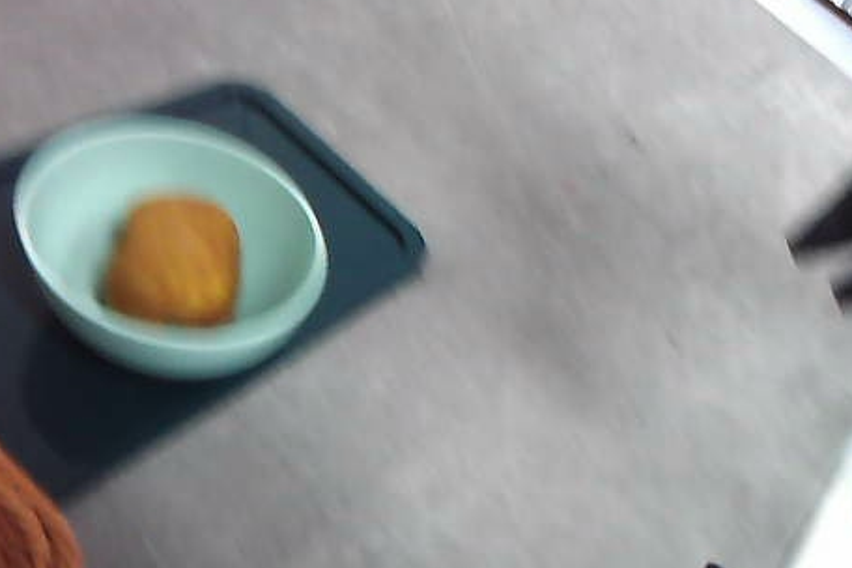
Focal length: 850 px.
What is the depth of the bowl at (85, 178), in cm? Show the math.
Real size ≈ 12.7 cm
Edges: (118, 119), (231, 373)
Apparent size = √((231 − 118)² + (373 − 119)²) = 278 px
Depth = focal length × real size / apparent size = 850 × 12.7 / 278 = 38.8 cm
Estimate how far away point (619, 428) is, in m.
0.476
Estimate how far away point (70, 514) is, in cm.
33.3
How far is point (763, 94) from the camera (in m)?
0.788
